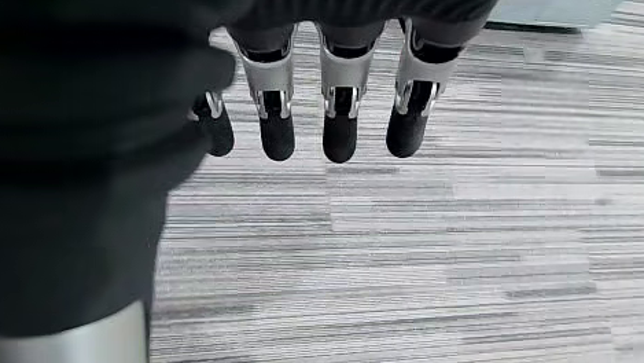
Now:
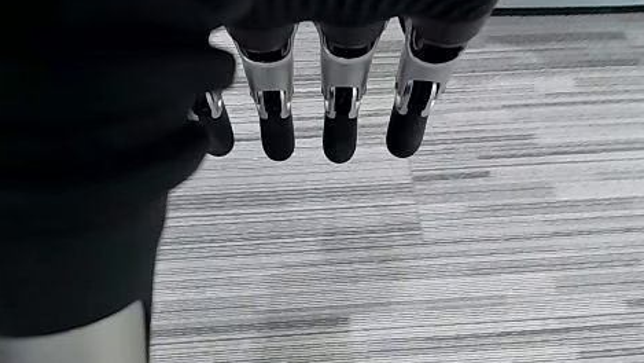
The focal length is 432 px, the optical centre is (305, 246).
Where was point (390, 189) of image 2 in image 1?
[304, 179]
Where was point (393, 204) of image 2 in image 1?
[306, 194]
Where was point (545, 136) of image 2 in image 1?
[449, 139]
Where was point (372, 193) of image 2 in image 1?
[285, 181]
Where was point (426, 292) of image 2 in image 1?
[331, 281]
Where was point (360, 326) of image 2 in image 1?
[265, 314]
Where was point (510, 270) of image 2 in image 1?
[409, 262]
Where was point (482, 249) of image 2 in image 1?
[385, 242]
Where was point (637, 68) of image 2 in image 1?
[531, 82]
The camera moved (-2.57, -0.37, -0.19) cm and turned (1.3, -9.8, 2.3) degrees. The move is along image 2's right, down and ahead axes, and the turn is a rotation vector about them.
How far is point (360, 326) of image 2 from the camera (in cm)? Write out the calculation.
Same point in image 1: (265, 314)
Lens distortion: small
Corrected for the turn = (265, 314) rotated by (-1.3, 9.8, -2.3) degrees = (342, 324)
Shift in x = 342 − 360 = -18 px
Pixels from centre = 342 − 305 = 37 px
Depth = (focal length × move right − pixels from centre × move ahead) / shift = (432 × (-2.57) − 37 × (-0.19)) / (-18) = (-1110.24 − (-7.03)) / (-18) = -1103.21 / (-18) = 61.3 cm
